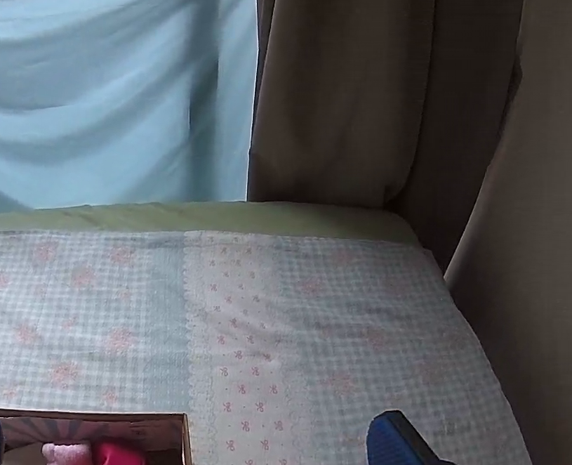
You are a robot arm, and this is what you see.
lens-to-spot at (439, 123) distance: 36.3 inches
camera depth of the spot at (5, 37): 31.7 inches
viewer distance to the spot at (468, 147): 36.9 inches
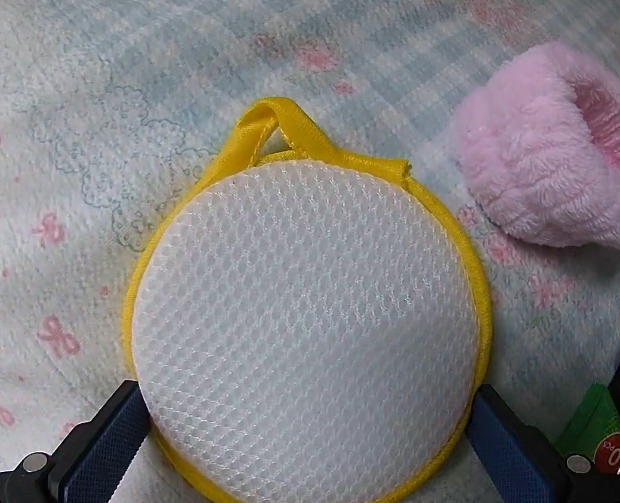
lens-to-spot at (212, 432) distance: 3.3 inches
camera depth of the spot at (234, 199): 3.7 inches
viewer distance to the spot at (429, 200): 4.0 inches
